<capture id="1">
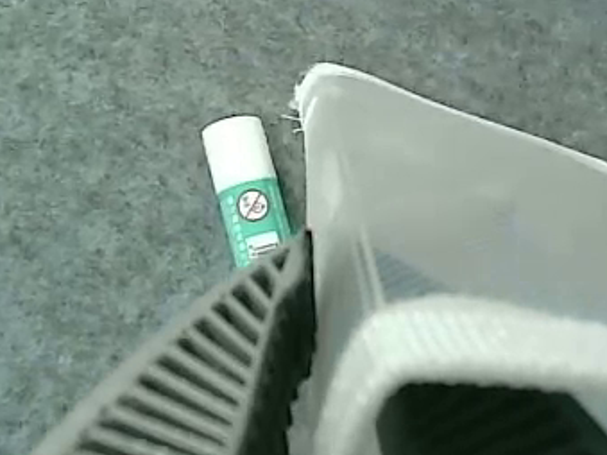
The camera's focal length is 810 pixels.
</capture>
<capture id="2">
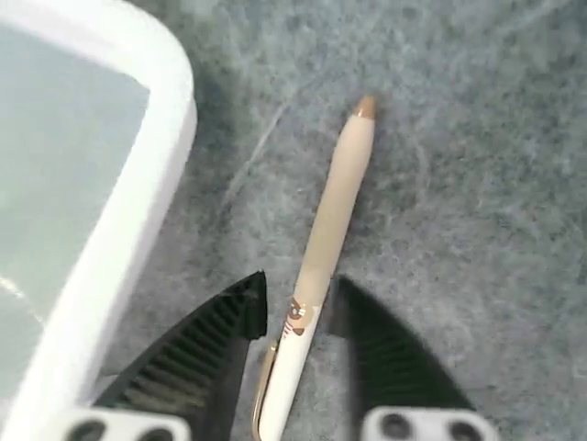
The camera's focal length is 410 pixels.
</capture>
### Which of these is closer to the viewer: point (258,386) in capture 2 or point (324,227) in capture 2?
Point (324,227) in capture 2

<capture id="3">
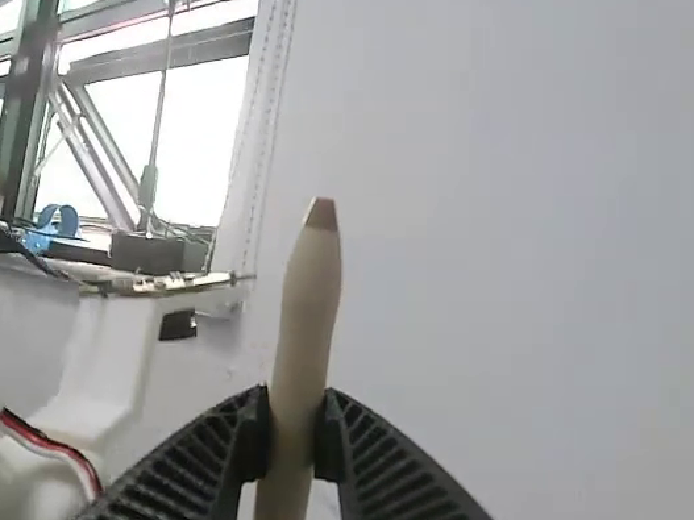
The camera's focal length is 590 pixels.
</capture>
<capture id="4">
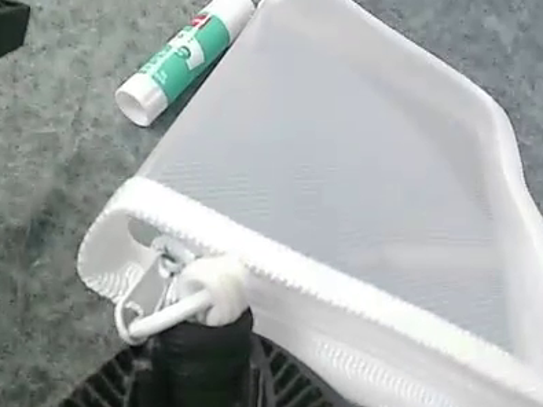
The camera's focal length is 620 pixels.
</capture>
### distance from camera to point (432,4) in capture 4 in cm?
43.5 centimetres

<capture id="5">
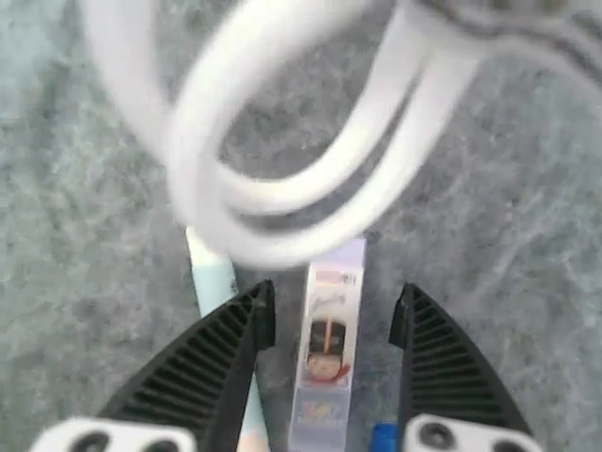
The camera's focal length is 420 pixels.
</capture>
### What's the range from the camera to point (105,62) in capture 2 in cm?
12.1 centimetres

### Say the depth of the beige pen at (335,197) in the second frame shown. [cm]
12.9 centimetres

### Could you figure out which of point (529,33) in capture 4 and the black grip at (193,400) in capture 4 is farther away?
Point (529,33) in capture 4

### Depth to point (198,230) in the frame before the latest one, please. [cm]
13.1 centimetres

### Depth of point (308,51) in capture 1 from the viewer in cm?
31.6 centimetres

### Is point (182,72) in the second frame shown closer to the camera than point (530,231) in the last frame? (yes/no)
Yes

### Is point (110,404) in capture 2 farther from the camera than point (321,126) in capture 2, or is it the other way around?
Point (321,126) in capture 2

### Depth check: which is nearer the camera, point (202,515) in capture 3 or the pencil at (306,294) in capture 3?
Point (202,515) in capture 3

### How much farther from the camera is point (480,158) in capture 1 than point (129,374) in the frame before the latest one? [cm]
19.8 centimetres

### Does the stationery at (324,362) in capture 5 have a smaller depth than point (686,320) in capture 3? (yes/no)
Yes

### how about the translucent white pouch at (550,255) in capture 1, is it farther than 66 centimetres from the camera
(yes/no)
No

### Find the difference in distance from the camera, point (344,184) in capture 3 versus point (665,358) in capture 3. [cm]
21.9 centimetres

